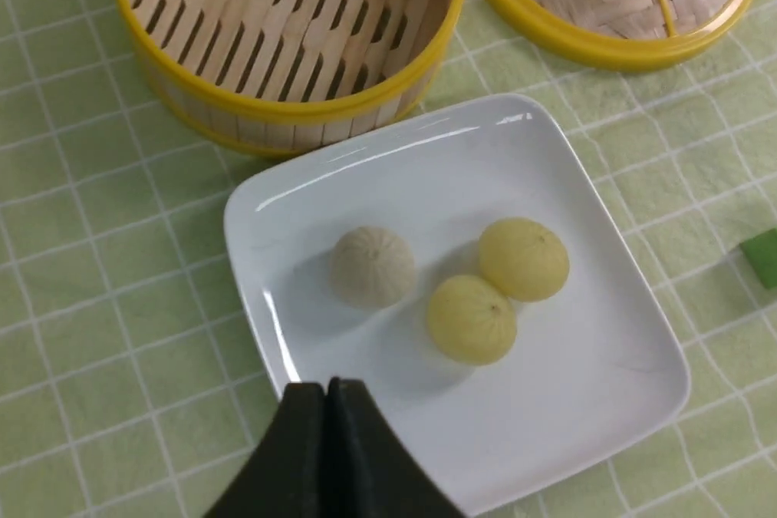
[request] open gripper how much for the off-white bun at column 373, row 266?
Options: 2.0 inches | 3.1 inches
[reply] 2.0 inches
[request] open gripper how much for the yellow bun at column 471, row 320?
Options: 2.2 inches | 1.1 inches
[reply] 2.2 inches
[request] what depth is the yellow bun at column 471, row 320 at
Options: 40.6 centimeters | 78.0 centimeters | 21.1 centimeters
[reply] 40.6 centimeters
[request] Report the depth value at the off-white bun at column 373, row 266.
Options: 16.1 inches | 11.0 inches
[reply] 16.1 inches
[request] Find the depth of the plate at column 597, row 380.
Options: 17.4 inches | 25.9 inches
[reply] 17.4 inches
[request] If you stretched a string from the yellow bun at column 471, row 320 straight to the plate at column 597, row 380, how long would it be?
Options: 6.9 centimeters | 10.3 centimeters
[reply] 10.3 centimeters
